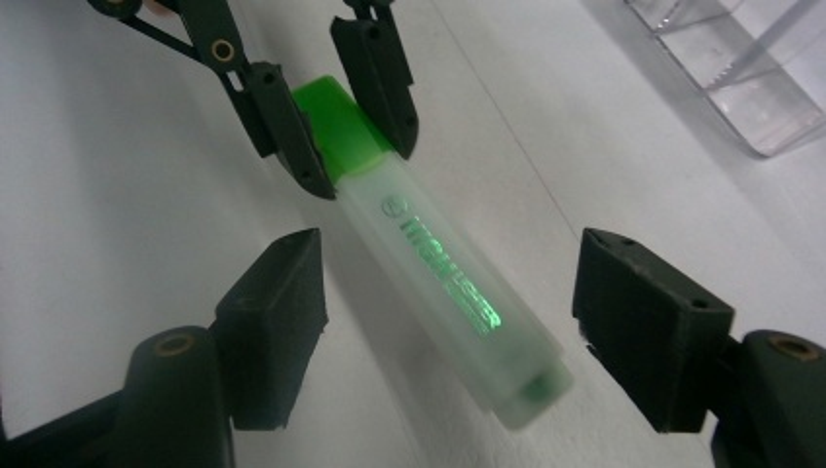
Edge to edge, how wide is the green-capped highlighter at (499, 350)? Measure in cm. 2.2 cm
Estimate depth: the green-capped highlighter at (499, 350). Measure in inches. 4.0 in
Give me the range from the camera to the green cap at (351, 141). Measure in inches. 5.1 in
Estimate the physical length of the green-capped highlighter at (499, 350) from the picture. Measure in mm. 119 mm
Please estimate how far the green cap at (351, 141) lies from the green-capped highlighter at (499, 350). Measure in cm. 7.5 cm
